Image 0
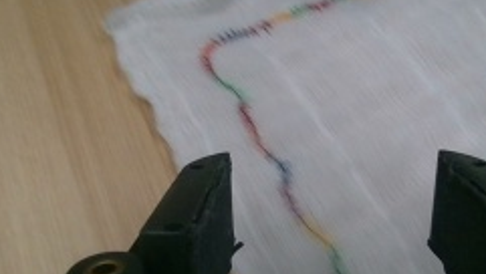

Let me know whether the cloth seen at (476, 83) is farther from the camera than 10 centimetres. Yep
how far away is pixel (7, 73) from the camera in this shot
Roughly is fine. About 18 centimetres
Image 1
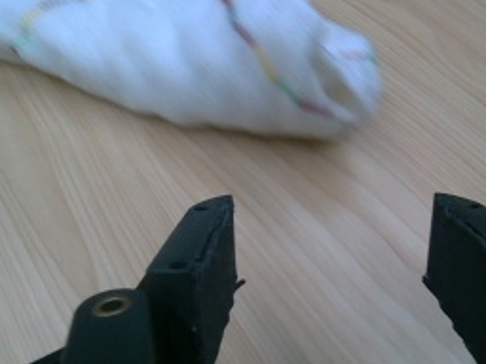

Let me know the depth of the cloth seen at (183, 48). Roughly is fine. About 18 centimetres
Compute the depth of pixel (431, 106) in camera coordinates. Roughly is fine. About 21 centimetres
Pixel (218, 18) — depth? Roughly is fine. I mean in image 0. About 19 centimetres
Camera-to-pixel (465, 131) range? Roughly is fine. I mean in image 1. About 20 centimetres
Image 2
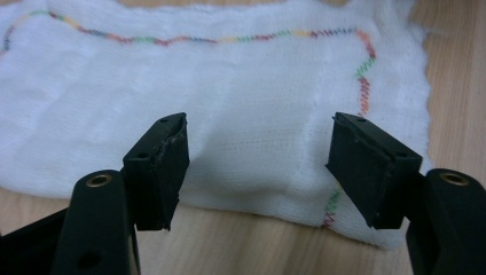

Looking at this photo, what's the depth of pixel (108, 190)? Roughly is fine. About 6 centimetres
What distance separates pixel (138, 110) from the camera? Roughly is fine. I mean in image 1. About 21 centimetres
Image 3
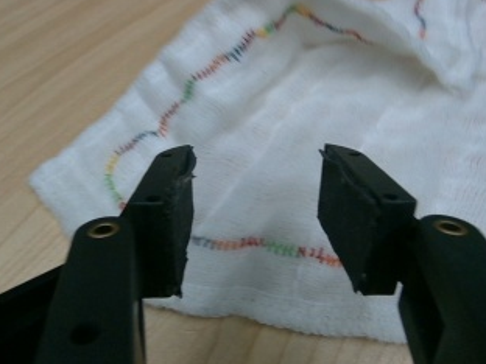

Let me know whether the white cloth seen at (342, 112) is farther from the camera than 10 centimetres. Yep
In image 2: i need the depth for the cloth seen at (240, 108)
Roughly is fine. About 13 centimetres
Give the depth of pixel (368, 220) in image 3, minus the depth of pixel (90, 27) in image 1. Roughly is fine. -12 centimetres
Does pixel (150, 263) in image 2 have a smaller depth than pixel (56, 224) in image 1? Yep
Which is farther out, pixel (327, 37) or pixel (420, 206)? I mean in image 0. Pixel (327, 37)
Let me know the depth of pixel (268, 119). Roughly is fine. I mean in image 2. About 12 centimetres
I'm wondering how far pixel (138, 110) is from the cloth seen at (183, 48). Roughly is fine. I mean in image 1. About 5 centimetres
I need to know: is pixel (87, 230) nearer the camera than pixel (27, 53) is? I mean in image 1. Yep
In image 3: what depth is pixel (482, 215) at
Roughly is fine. About 15 centimetres
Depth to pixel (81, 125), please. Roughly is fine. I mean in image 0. About 16 centimetres
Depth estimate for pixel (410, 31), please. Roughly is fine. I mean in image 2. About 14 centimetres
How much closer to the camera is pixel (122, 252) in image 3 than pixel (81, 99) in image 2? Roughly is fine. 8 centimetres
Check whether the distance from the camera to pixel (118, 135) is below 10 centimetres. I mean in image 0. Nope
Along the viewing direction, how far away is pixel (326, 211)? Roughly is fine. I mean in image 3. About 11 centimetres
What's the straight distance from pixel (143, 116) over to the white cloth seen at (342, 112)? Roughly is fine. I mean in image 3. About 11 centimetres
